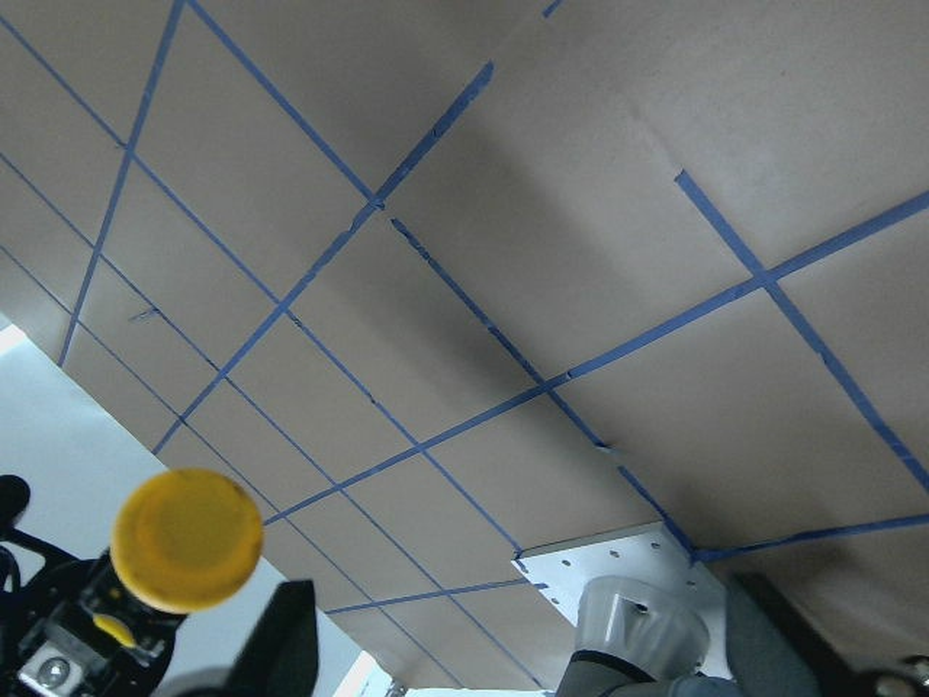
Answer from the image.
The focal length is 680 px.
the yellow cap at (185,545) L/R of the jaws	left
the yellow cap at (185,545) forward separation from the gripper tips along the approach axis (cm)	9
